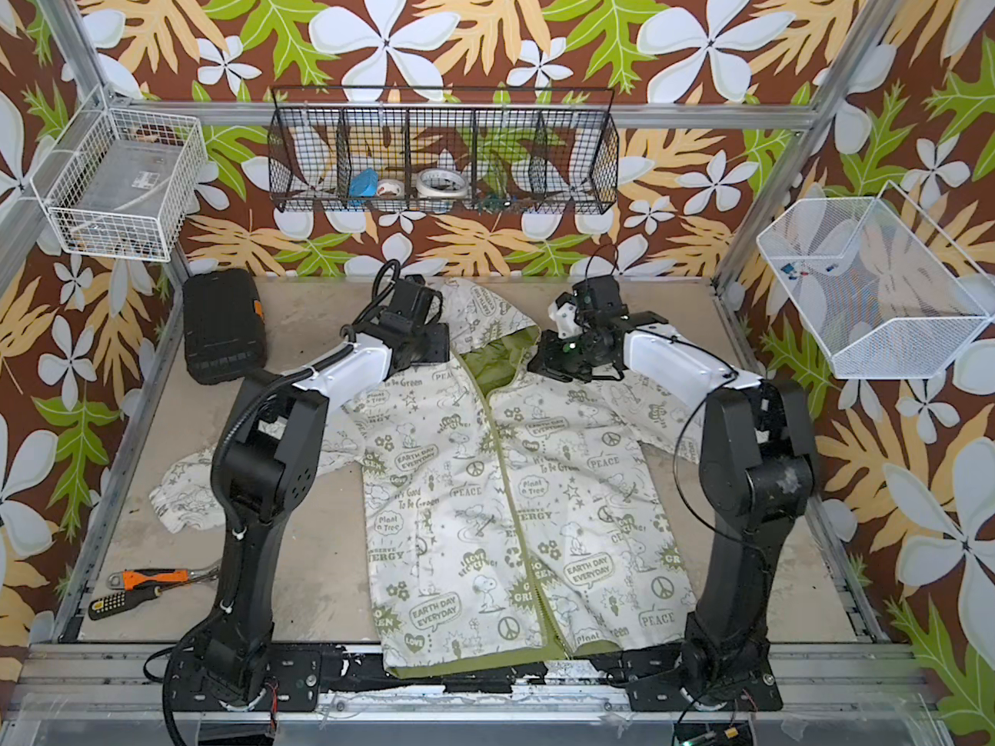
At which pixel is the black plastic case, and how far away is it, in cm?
(222, 310), 110.6 cm
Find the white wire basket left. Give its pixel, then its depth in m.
(121, 180), 0.873 m
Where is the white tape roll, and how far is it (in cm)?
(432, 182), 100.7 cm
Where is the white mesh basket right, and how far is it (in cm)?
(854, 266), 89.2 cm
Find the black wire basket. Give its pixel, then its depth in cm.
(481, 150), 99.5 cm
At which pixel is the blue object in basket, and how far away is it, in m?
(364, 184), 0.940 m
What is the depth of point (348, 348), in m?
0.68
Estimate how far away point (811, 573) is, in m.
0.85
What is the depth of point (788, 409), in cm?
54.7
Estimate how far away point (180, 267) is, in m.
1.21
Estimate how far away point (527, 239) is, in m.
1.19
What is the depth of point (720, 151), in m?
1.03
